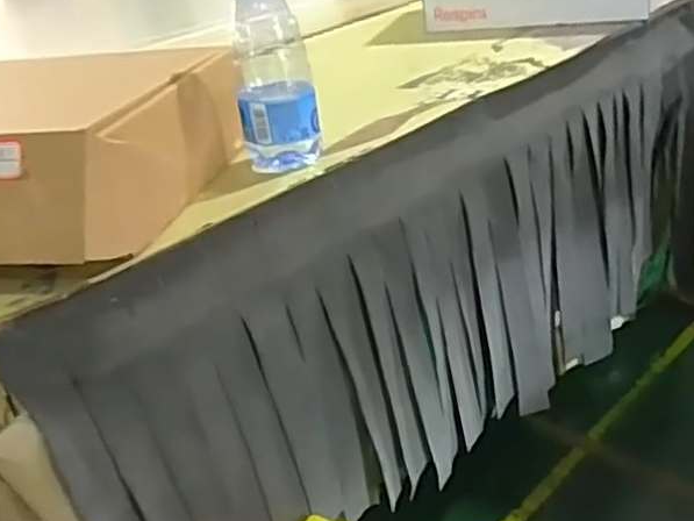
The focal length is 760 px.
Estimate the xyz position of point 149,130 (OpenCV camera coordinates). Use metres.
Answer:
(-0.140, -0.091, 0.587)

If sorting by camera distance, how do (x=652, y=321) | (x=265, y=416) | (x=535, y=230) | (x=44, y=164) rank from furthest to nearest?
(x=652, y=321) → (x=535, y=230) → (x=265, y=416) → (x=44, y=164)

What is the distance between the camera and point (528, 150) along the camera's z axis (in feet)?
2.793

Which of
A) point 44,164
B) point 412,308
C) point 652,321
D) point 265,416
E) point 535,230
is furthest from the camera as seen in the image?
point 652,321

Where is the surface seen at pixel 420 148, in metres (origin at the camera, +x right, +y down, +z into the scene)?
(0.072, -0.103, 0.726)

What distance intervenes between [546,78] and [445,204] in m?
0.207

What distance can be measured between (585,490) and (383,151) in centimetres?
73.2

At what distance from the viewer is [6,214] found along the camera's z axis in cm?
51.8

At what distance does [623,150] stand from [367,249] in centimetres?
50.1

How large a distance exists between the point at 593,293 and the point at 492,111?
0.374 meters

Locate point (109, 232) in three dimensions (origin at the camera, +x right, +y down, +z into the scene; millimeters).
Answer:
(-155, -16, 533)

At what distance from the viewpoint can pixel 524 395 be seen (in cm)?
95.1

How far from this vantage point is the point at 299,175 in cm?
64.9

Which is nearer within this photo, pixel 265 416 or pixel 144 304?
pixel 144 304

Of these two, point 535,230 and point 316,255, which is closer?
point 316,255

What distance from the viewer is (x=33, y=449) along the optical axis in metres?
0.510

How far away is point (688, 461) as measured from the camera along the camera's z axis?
1.239 metres

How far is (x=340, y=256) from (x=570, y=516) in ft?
2.401

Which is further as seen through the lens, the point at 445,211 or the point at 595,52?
the point at 595,52

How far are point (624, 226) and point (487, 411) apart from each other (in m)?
0.368

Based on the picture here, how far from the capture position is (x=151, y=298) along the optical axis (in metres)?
0.562

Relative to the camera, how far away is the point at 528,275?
895 millimetres

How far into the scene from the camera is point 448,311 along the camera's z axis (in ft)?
2.638
